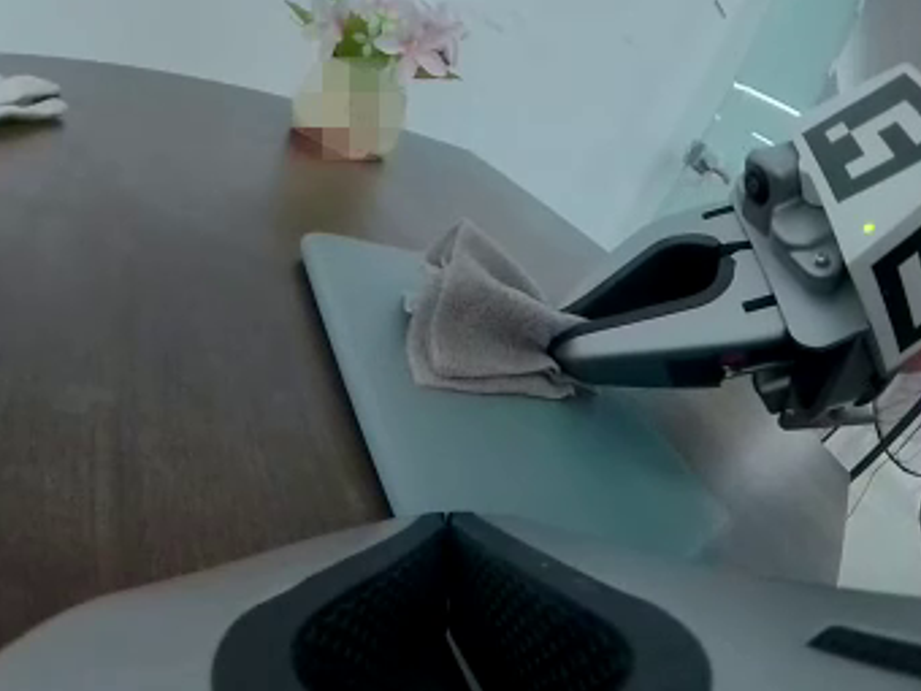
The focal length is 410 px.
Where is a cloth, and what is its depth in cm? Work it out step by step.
Location: (483, 321)
Opposite edges: (487, 393), (504, 253)
Span in pixels = sqrt((504 - 487)**2 + (393 - 253)**2) = 141 px
Real span ~ 6.5 cm
Depth = focal length * real span / span in pixels = 410 * 6.5 / 141 = 18.9 cm
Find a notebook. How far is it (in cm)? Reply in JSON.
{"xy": [510, 445], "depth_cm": 15.8}
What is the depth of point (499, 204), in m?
0.52
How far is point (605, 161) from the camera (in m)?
1.01
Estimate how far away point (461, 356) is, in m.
0.17
